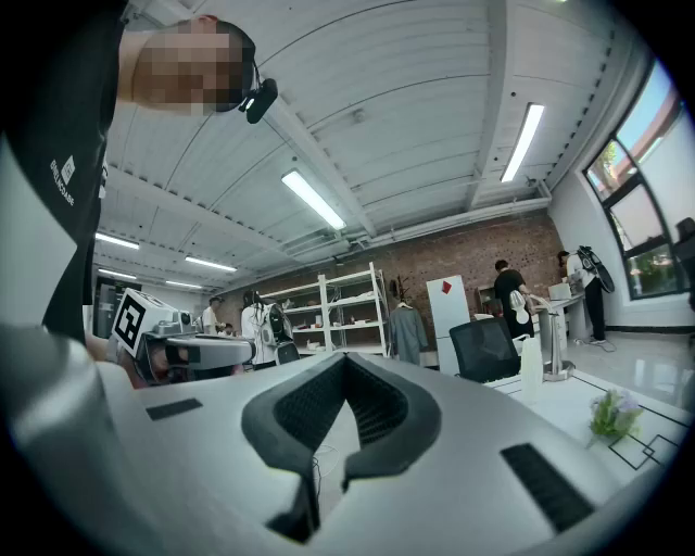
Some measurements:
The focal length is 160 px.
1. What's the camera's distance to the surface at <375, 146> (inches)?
roughly 61.4 in
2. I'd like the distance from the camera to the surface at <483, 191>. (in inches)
roughly 90.4 in
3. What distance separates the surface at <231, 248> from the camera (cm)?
roughly 322.5 cm
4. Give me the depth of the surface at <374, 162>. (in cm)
roughly 178.3 cm
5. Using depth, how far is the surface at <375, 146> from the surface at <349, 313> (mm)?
roughly 2911 mm
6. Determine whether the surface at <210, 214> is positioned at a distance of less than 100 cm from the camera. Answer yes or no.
no
